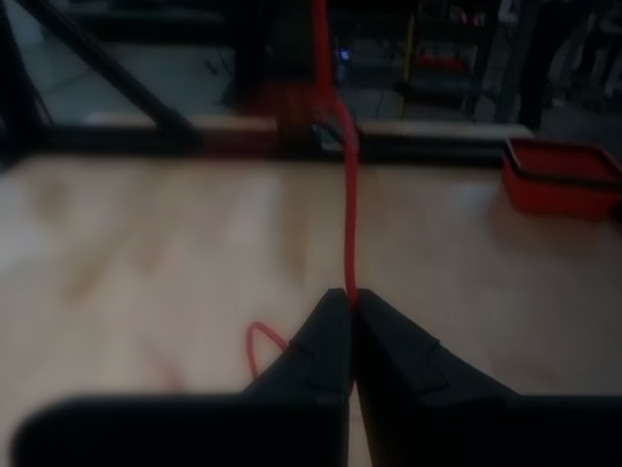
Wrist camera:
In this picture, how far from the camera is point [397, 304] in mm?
333 millimetres
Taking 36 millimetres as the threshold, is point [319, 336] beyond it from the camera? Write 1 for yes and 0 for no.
1
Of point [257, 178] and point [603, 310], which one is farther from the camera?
point [257, 178]
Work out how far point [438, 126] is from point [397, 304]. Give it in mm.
429 millimetres
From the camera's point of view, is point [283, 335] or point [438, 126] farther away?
point [438, 126]
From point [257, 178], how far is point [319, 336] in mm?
453 millimetres
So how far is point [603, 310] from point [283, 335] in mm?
258 millimetres
